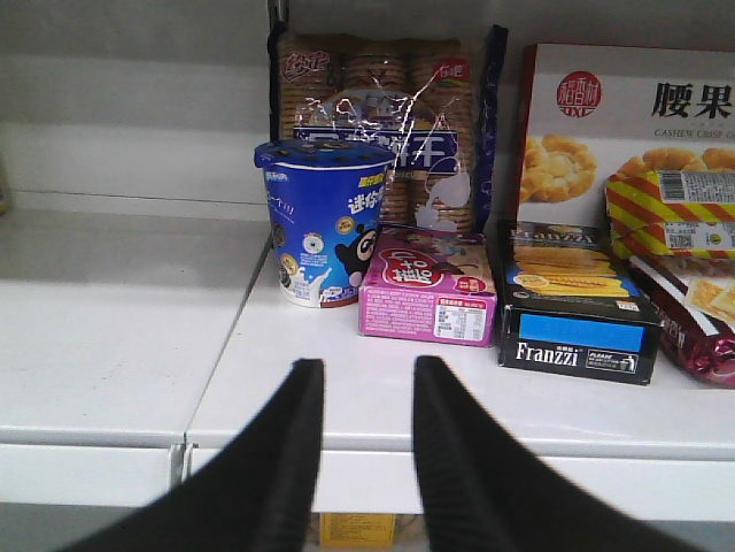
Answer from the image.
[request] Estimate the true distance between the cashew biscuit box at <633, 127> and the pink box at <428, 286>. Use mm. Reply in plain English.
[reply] The straight-line distance between the cashew biscuit box at <633, 127> and the pink box at <428, 286> is 272 mm.
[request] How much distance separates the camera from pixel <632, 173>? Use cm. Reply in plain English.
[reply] In this image, the depth of pixel <632, 173> is roughly 50.3 cm.
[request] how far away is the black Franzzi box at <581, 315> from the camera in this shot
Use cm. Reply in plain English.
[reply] The camera is separated from the black Franzzi box at <581, 315> by 31.6 cm.
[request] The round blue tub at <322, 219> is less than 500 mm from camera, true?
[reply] Yep
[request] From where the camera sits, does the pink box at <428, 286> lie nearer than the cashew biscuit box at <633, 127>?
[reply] Yep
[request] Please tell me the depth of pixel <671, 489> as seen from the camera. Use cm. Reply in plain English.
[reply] Pixel <671, 489> lies at roughly 27.1 cm from the camera.
